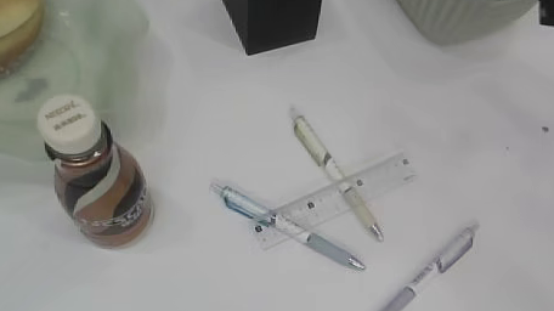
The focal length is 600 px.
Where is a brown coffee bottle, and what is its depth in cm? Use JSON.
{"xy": [99, 182], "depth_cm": 38.6}
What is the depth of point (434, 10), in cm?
57.2
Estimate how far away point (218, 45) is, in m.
0.568
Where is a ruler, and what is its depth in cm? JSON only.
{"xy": [377, 180], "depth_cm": 55.0}
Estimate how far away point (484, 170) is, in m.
0.577
